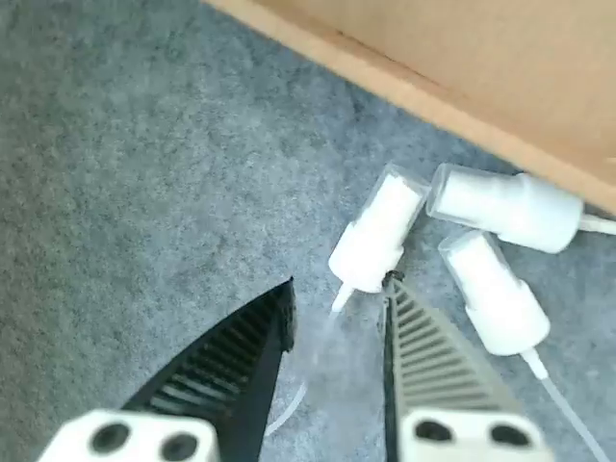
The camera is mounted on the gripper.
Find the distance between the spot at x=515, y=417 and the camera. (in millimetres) 74 mm
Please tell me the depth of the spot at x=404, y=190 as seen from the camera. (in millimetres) 142 mm
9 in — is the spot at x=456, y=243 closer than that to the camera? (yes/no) Yes
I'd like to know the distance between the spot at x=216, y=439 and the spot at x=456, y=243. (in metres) 0.106 m
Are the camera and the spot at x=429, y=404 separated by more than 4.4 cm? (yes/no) Yes
